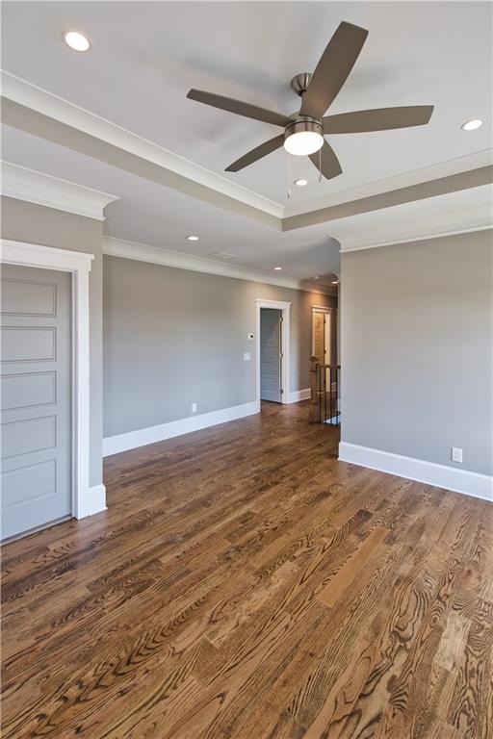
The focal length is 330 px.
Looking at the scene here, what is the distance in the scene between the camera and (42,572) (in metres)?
2.17

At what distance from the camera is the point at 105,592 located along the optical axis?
200 centimetres

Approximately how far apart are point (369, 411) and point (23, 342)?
11.5ft

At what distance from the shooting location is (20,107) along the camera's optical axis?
1898mm

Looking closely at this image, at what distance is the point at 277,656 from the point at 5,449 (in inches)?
89.7

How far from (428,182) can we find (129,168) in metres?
2.41

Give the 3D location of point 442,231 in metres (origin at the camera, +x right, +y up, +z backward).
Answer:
(1.92, 1.36, -3.23)

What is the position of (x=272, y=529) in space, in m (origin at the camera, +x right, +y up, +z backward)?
(0.21, -1.28, -2.62)

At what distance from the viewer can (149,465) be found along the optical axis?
3939mm

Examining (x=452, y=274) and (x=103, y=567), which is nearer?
(x=103, y=567)

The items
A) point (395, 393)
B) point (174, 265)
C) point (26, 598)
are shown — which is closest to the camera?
point (26, 598)

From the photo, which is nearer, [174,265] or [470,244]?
[470,244]

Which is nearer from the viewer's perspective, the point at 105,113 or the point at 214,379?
the point at 105,113

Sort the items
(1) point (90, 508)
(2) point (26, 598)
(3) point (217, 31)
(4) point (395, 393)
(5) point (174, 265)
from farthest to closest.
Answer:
(5) point (174, 265) > (4) point (395, 393) > (1) point (90, 508) > (2) point (26, 598) > (3) point (217, 31)

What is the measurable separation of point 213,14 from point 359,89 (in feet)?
2.95

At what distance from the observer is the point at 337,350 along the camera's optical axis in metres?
8.84

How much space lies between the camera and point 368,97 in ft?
6.37

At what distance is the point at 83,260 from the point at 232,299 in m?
3.35

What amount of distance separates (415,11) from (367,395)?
10.4ft

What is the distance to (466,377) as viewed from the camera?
3.21m

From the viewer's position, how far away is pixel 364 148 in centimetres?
242

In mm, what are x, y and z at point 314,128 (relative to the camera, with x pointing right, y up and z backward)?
(345, 1224, -1671)

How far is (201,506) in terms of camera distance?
301 cm
